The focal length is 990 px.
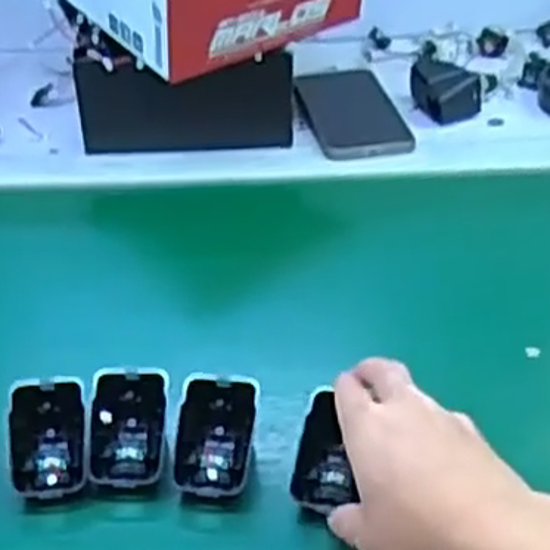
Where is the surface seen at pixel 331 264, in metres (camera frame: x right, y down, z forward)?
(0.054, -0.009, 0.975)

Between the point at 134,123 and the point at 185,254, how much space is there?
0.543 feet

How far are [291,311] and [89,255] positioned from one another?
20.8 centimetres

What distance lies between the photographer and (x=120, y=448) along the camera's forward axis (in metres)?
0.555

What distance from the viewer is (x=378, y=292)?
38.78 inches

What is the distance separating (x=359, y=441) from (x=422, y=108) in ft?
1.641

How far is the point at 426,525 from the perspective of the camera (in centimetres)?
41.3

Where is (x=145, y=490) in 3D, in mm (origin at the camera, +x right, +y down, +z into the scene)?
(-73, 121, 546)

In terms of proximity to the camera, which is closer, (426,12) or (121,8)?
(121,8)

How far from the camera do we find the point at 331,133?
859mm

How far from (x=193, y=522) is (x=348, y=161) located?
0.386 metres

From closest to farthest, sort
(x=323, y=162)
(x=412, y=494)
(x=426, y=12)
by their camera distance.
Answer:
(x=412, y=494)
(x=323, y=162)
(x=426, y=12)

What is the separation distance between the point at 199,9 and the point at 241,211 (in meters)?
0.242

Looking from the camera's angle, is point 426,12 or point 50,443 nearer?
point 50,443

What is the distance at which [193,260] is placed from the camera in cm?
95.2

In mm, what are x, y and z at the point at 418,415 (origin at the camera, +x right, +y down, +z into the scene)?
(66, 65, 459)

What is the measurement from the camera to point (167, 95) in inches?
32.12

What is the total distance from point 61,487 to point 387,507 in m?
0.197

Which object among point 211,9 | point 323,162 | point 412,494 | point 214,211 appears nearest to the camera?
point 412,494

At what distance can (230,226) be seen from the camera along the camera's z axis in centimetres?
94.3

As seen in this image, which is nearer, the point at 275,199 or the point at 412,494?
the point at 412,494

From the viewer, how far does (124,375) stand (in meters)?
0.566

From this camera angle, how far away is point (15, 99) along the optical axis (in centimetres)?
92.7
